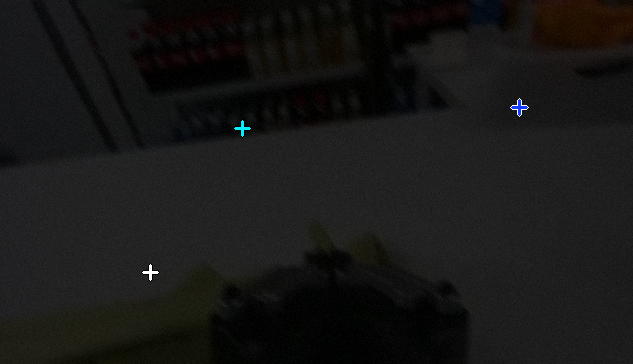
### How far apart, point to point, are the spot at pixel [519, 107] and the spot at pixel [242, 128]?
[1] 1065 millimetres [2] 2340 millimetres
[1]

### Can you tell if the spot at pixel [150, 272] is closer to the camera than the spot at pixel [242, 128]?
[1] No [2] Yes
[2]

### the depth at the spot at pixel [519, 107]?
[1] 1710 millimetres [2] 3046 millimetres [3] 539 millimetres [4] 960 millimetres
[3]

